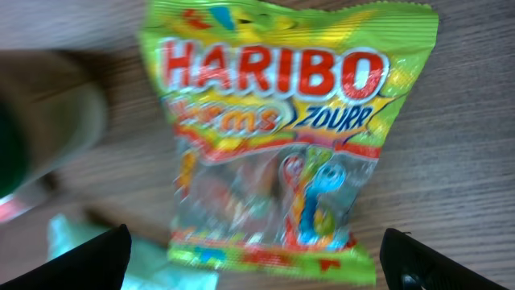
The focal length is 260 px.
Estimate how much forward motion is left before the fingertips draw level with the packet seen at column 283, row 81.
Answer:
5 centimetres
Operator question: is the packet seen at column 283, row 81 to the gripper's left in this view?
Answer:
No
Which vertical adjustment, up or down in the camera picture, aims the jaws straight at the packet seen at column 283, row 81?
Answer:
Up
